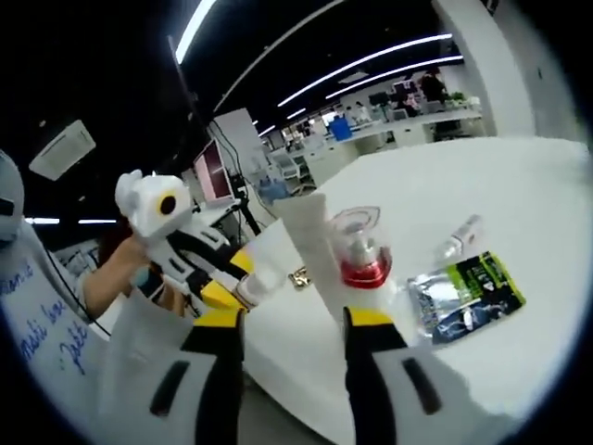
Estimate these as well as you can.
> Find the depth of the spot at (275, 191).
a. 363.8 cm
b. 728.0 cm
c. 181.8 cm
a. 363.8 cm
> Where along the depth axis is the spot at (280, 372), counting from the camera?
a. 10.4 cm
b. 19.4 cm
b. 19.4 cm
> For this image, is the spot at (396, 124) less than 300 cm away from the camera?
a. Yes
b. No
a. Yes
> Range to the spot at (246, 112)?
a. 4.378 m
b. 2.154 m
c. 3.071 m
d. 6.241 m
a. 4.378 m
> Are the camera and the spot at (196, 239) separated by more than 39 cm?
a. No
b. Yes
a. No
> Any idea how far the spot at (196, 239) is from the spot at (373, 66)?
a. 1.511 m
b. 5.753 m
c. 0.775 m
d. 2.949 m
b. 5.753 m
